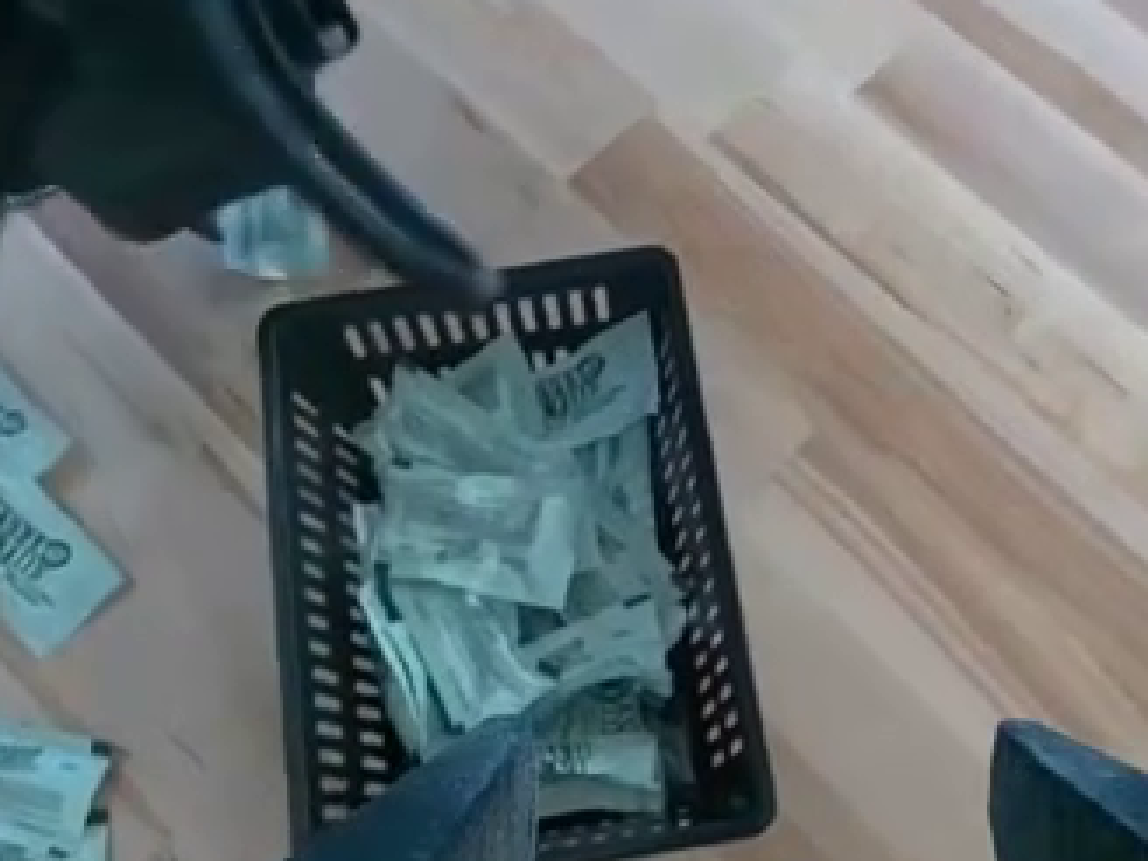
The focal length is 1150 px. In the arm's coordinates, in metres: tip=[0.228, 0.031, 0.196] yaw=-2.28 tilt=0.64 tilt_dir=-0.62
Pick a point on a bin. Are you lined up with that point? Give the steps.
Bin: at (754, 792)
Going straight down, the gripper lands at: (765, 834)
Error right in the picture ≈ -0.003 m
Error up in the picture ≈ 0.009 m
Picture right, in the arm's axes = (cos(yaw), sin(yaw)) = (cos(-2.28), sin(-2.28)) = (-0.651, -0.759)
Picture up, in the arm's axes = (-sin(yaw), cos(yaw)) = (0.759, -0.651)
Move = error right × picture right + error up × picture up = -0.003 × (-0.651, -0.759) + 0.009 × (0.759, -0.651) = (0.009, -0.004) m
Goal = tip + move = (0.228, 0.031) + (0.009, -0.004) = (0.237, 0.027) m
Length of the move = √(0.009² + (-0.004)²) = 0.010 m
Lined up (within 0.02 m)? 0.010 < 0.02, so yes
